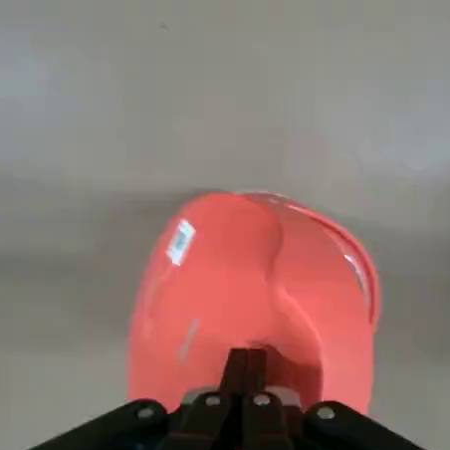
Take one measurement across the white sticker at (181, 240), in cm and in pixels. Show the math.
Real size ≈ 1.7 cm
Endpoints: (172, 260), (189, 223)
Apparent size = √((189 − 172)² + (260 − 223)²) = 41 px
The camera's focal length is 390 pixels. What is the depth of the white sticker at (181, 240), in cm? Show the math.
Distance = focal length × real size / apparent size = 390 × 1.7 / 41 = 16.2 cm
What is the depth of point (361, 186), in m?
0.458
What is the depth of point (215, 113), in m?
0.410
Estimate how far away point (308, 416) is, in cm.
10.5
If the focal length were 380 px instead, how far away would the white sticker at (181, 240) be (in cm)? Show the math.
Distance = focal length × real size / apparent size = 380 × 1.7 / 41 = 15.8 cm
